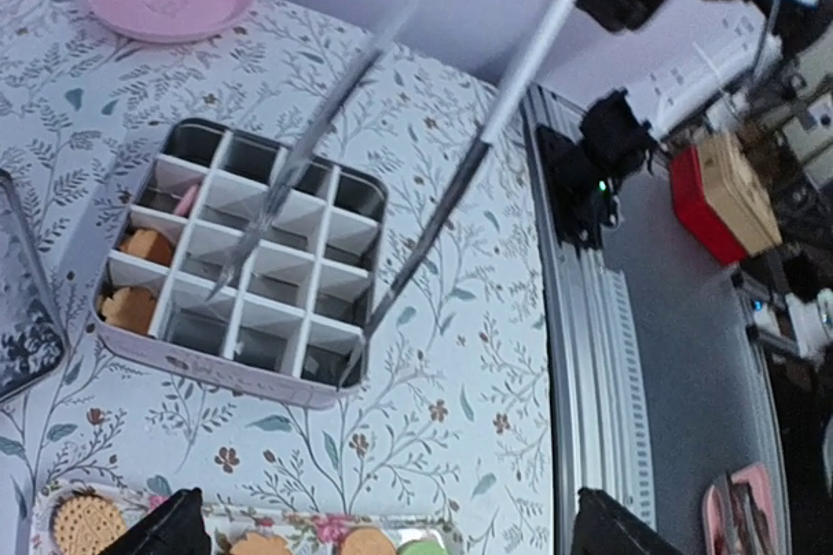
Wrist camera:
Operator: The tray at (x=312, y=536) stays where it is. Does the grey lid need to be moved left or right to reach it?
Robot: right
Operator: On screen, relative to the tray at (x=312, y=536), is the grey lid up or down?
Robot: up
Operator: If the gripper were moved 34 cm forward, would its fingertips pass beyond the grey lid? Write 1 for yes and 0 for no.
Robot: 1
